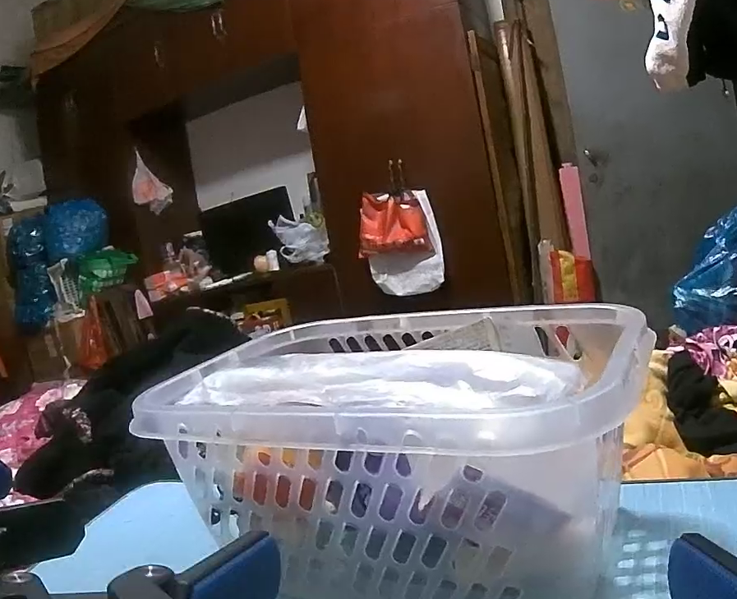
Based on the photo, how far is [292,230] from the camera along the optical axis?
2.958m

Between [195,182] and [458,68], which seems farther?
[195,182]

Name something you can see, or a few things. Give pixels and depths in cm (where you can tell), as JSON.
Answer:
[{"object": "clear slotted plastic basket", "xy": [614, 352]}, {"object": "wardrobe", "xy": [352, 114], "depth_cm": 259.8}, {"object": "light blue table", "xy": [730, 509], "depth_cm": 31.9}]

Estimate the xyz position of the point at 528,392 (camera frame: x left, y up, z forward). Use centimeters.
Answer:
(-7.5, -4.3, 27.7)

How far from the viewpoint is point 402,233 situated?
2.535 metres

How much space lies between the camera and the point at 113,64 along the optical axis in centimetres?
304.5

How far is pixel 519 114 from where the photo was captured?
263.1 cm

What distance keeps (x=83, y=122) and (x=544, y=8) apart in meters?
2.539

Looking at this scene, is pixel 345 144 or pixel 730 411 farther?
pixel 345 144

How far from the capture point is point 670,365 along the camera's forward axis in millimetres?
1108

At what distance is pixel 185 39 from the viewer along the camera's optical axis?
9.323 feet

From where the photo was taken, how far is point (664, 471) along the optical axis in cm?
84.4

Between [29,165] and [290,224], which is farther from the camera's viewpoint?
[29,165]

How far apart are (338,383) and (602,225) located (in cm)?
248.5

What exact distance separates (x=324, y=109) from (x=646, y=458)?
7.113 ft

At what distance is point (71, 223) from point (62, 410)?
1887 mm

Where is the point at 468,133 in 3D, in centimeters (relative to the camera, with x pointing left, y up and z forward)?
(-38.6, 68.3, 241.9)

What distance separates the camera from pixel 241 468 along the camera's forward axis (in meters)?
0.317
